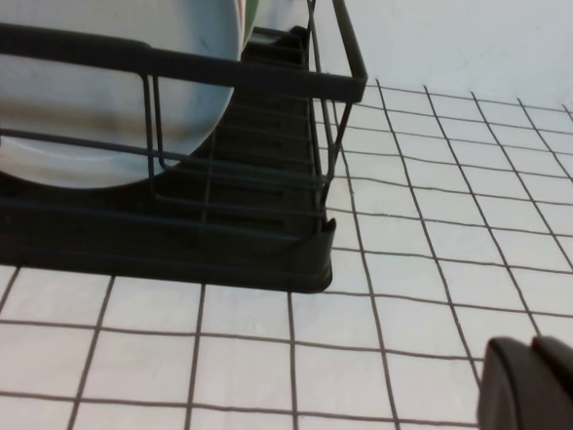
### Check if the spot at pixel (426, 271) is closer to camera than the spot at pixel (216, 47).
No.

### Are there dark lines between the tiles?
Yes

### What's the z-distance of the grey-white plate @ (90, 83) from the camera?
357 mm.

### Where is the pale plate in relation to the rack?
The pale plate is standing in the black rack.

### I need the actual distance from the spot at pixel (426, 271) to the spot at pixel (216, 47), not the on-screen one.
202 mm.

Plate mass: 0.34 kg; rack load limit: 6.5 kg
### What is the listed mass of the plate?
0.34 kg

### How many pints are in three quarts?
6 pints

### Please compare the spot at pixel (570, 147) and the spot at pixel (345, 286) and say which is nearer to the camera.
The spot at pixel (345, 286).

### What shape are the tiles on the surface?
Square

